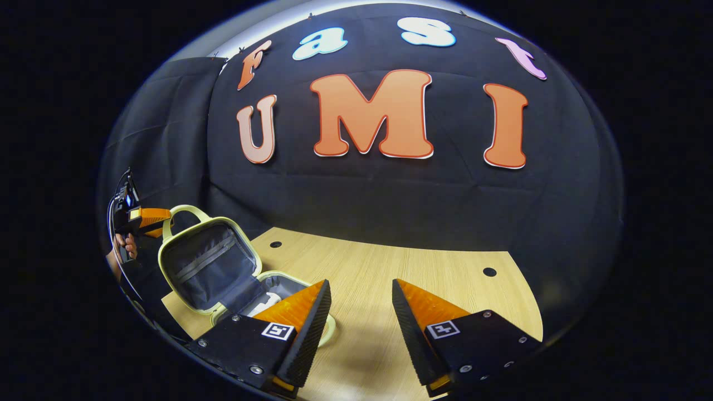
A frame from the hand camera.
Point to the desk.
column 372, row 297
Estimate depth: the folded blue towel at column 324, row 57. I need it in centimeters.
I can't answer that: there isn't a folded blue towel in the photo.
